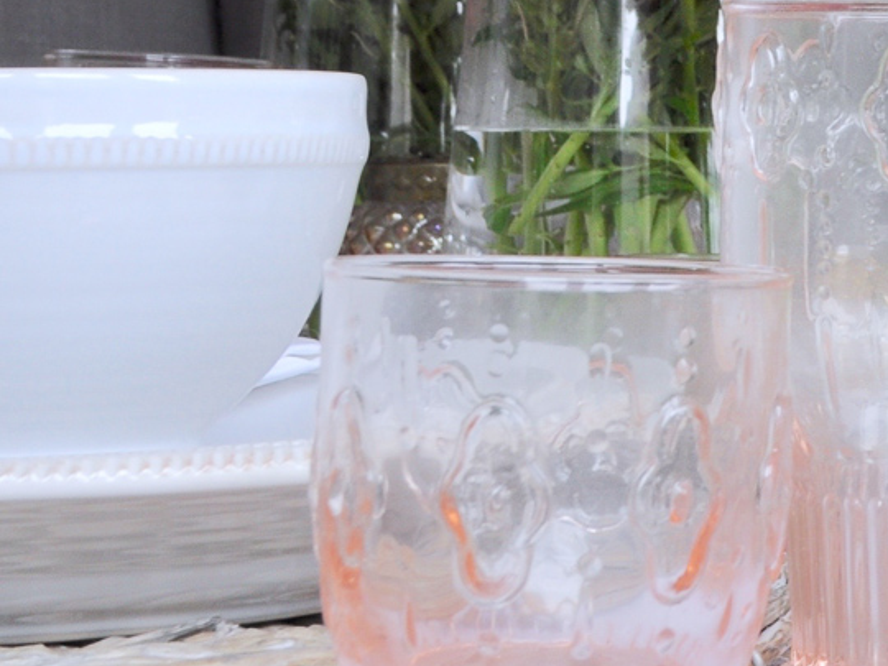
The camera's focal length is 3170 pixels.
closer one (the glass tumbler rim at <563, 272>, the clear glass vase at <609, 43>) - The glass tumbler rim
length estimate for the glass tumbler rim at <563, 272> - 8.9 centimeters
